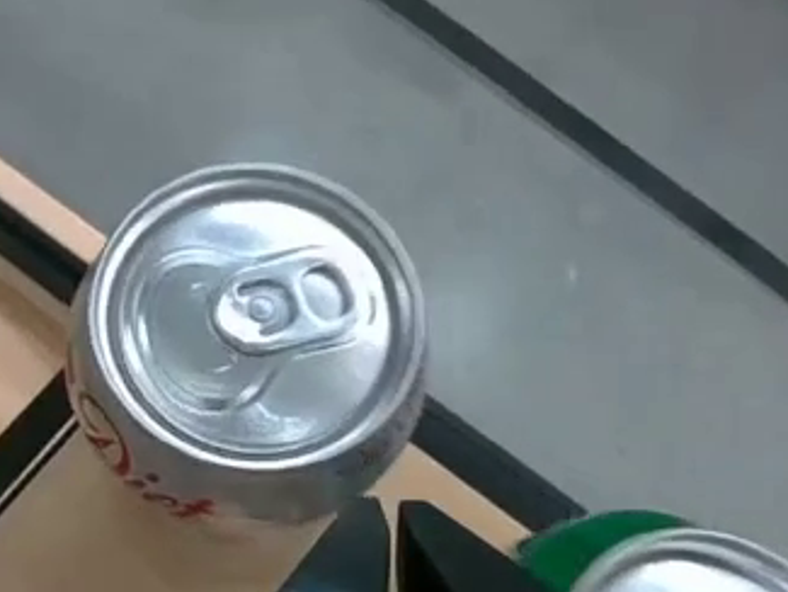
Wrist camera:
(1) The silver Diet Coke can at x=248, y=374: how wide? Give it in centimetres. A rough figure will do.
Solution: 6 cm or so.
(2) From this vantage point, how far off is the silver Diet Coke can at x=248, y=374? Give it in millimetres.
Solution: The silver Diet Coke can at x=248, y=374 sits about 123 mm away.
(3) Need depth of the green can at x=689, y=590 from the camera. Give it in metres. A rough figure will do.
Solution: I'd estimate 0.12 m.
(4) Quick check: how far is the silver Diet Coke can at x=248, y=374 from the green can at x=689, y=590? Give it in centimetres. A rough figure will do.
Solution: I'd say 8 cm.
